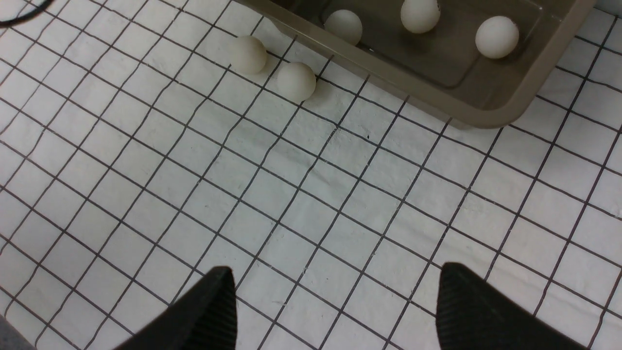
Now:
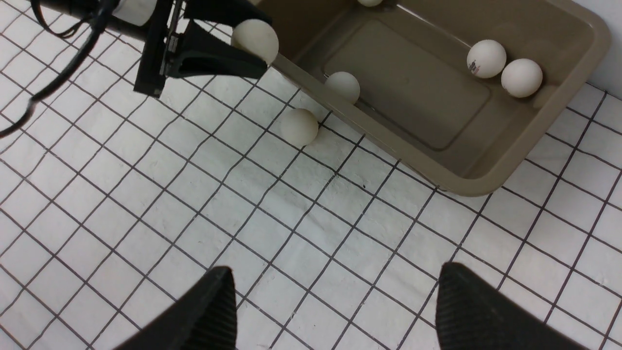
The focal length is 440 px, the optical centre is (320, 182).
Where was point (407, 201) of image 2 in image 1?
[412, 149]
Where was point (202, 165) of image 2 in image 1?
[201, 129]
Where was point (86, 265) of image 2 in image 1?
[96, 238]
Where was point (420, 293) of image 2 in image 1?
[431, 239]
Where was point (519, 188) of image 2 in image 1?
[528, 125]
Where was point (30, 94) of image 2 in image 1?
[21, 72]
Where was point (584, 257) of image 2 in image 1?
[598, 190]
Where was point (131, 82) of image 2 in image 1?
[121, 51]
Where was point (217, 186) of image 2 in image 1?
[218, 150]
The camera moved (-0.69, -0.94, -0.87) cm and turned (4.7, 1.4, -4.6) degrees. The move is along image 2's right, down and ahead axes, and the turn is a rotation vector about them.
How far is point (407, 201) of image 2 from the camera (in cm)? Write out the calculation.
Same point in image 1: (412, 149)
Lens distortion: small
Corrected for the turn = (412, 149) rotated by (-4.7, -1.4, 4.6) degrees = (402, 192)
Parallax in y = 192 - 201 = -9 px, too small to triangulate
Estimated depth: about 44.8 cm
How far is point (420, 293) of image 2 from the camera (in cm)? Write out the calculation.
Same point in image 1: (431, 239)
Lens distortion: small
Corrected for the turn = (431, 239) rotated by (-4.7, -1.4, 4.6) degrees = (415, 284)
Parallax in y = 284 - 293 = -9 px, too small to triangulate
Estimated depth: about 41.3 cm
